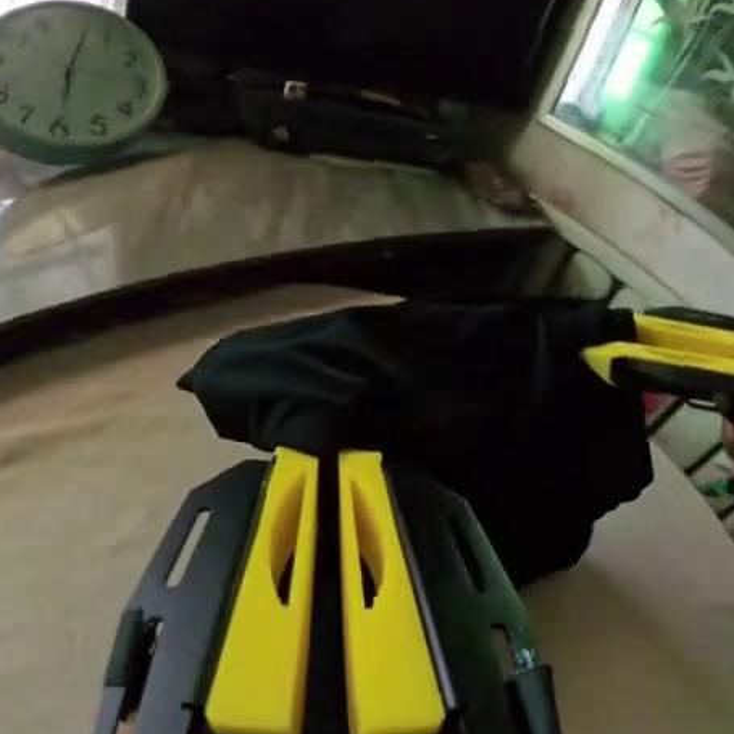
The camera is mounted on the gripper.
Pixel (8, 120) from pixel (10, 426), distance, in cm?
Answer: 65.7
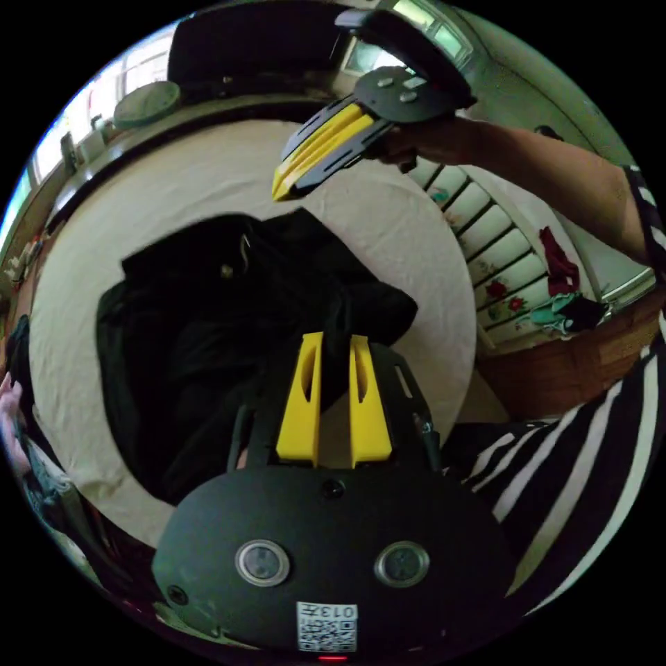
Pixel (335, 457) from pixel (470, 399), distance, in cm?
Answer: 158.3
